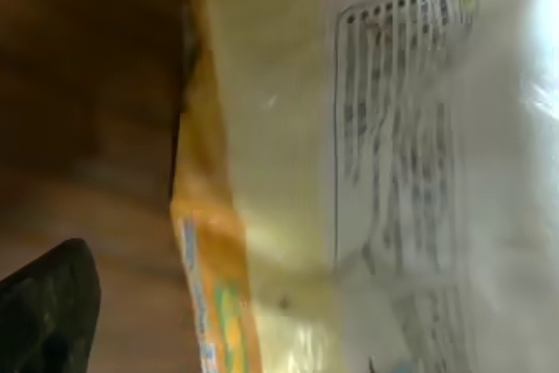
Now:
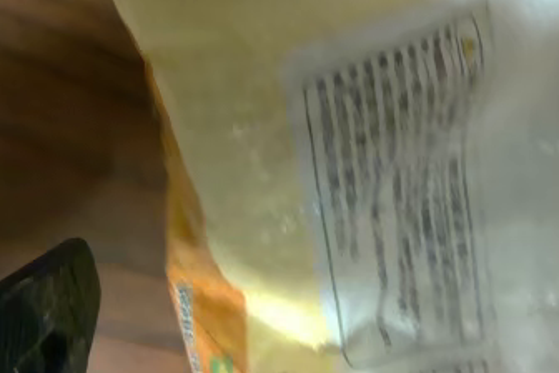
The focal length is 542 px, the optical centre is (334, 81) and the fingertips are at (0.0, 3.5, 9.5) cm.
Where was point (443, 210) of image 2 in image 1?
[429, 148]
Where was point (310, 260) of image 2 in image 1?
[319, 187]
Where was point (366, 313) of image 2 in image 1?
[357, 242]
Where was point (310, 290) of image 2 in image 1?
[315, 217]
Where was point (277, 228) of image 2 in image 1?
[294, 154]
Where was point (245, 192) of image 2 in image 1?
[272, 116]
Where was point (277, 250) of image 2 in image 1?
[292, 176]
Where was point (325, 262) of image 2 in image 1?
[332, 189]
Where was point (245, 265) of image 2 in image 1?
[259, 191]
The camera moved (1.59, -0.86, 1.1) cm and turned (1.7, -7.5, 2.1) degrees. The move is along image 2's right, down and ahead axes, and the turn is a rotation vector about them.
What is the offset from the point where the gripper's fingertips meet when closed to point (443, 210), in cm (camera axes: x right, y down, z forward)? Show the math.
In image 1: (429, 148)
Lens distortion: small
Without the rotation = (429, 148) rotated by (-1.7, 7.5, -2.1) degrees = (508, 162)
Parallax in x = 508 − 443 = 65 px
Pixels from centre = 508 − 334 = 174 px
Depth = (focal length × move right − pixels from centre × move ahead) ÷ parallax = (542 × 1.59 − 174 × 1.1) ÷ 65 = (861.78 − 191.4) ÷ 65 = 670.38 ÷ 65 = 10.3 cm
Right of the camera = (x − centre x) × depth ÷ focal length = (443 − 334) × 10.3 ÷ 542 = 2.1 cm
Down from the camera = (y − centre y) × depth ÷ focal length = (210 − 81) × 10.3 ÷ 542 = 2.5 cm
Offset = (right, down, depth) − fingertips = (2.1, 2.5, 10.3) − (0.0, 3.5, 9.5) = (2.1, -1.0, 0.8) cm
Is that point where the fingertips would close? maybe
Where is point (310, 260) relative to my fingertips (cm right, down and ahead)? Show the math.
In image 1: (319, 187)
Lens distortion: small
Without the rotation = (319, 187) rotated by (-1.7, 7.5, -2.1) degrees = (395, 204)
Parallax in x = 395 − 310 = 85 px
Pixels from centre = 395 − 334 = 61 px
Depth = (focal length × move right − pixels from centre × move ahead) ÷ parallax = (542 × 1.59 − 61 × 1.1) ÷ 85 = (861.78 − 67.1) ÷ 85 = 794.68 ÷ 85 = 9.3 cm
Right of the camera = (x − centre x) × depth ÷ focal length = (310 − 334) × 9.3 ÷ 542 = -0.4 cm
Down from the camera = (y − centre y) × depth ÷ focal length = (260 − 81) × 9.3 ÷ 542 = 3.1 cm
Offset = (right, down, depth) − fingertips = (-0.4, 3.1, 9.3) − (0.0, 3.5, 9.5) = (-0.4, -0.4, -0.2) cm
Is that point where the fingertips would close? yes
